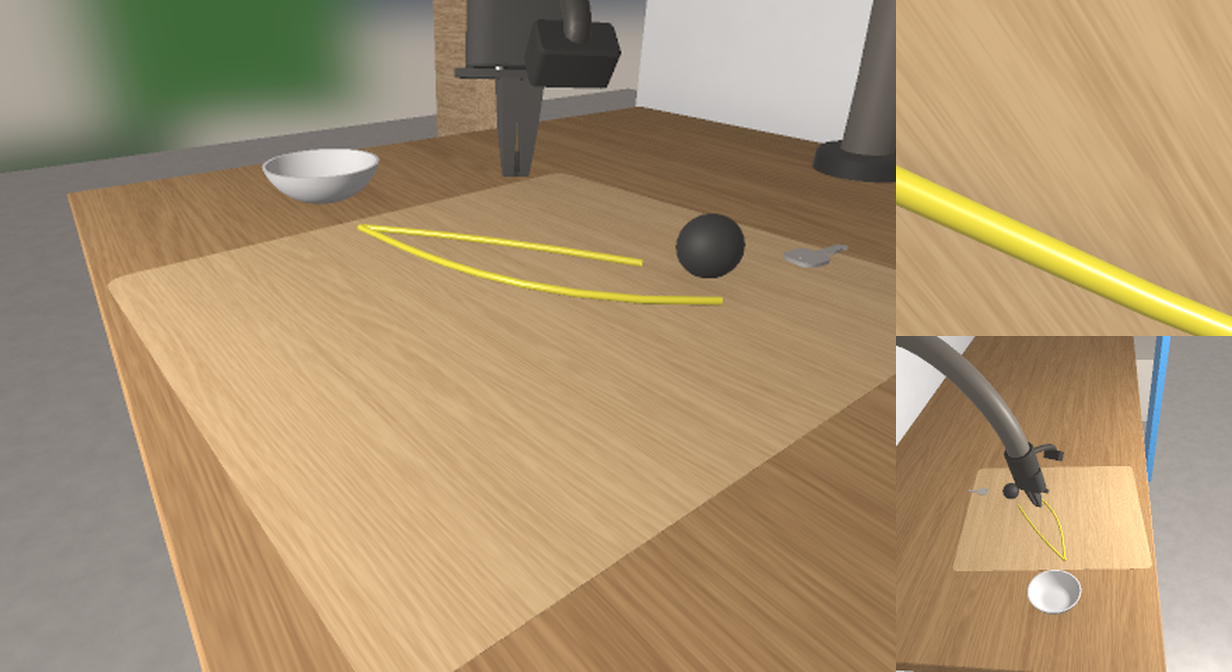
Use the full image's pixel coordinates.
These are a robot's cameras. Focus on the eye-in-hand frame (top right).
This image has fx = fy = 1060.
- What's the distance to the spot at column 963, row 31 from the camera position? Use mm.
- Approx. 148 mm.
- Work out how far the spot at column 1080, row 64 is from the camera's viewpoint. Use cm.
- Approx. 15.0 cm.
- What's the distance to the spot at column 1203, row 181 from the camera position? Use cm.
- Approx. 16.1 cm.
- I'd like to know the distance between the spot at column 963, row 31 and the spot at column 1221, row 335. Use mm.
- Approx. 65 mm.
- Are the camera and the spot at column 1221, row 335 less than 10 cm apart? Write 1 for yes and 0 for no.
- 0
